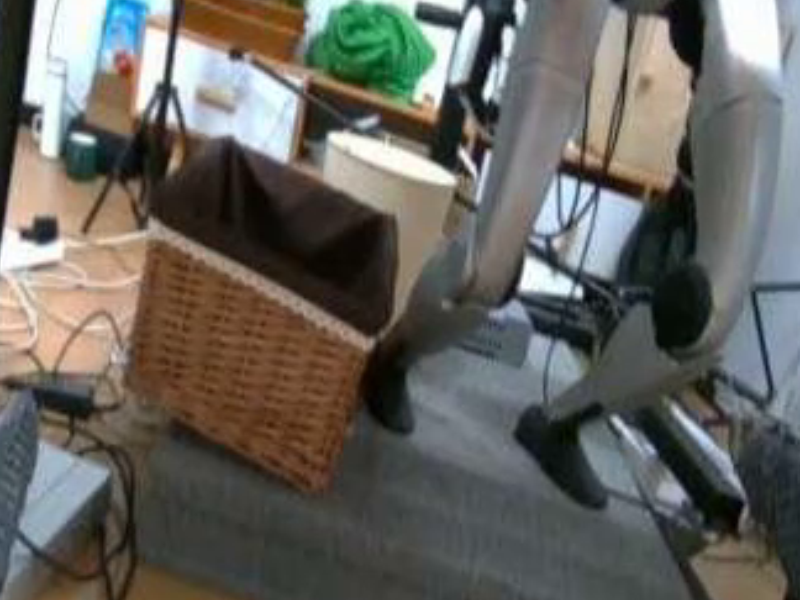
Based on the photo, the length of the wicker basket is estimated at 12 inches.
